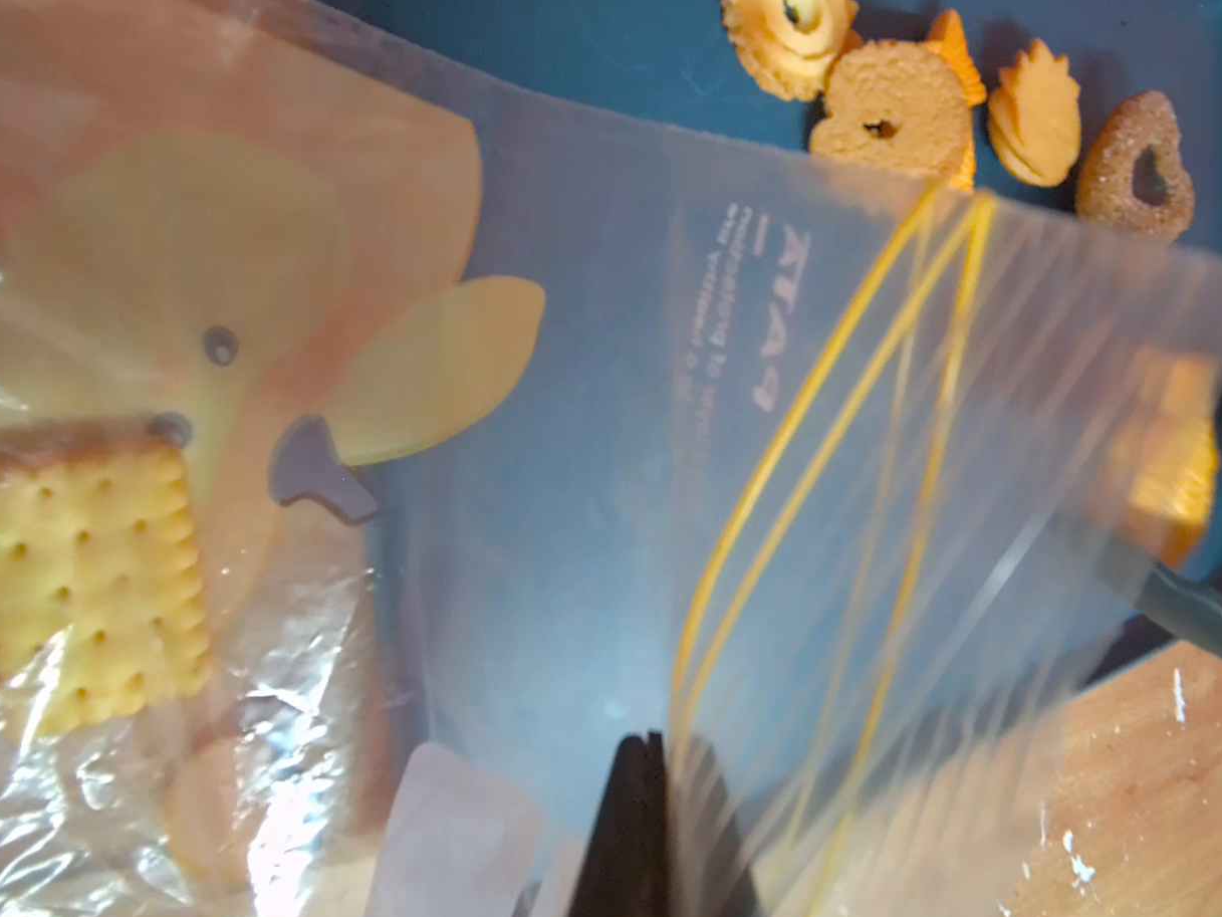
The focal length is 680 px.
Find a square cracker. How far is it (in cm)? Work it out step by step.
Pixel: (84, 578)
Edges: (63, 449), (112, 717)
Size in the image = sqrt((112 - 63)**2 + (717 - 449)**2) = 272 px
Real size ~ 4.9 cm
Depth = focal length * real size / size in the image = 680 * 4.9 / 272 = 12.3 cm
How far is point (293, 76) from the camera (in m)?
0.131
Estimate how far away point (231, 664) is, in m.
0.137
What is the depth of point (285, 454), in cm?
13.8
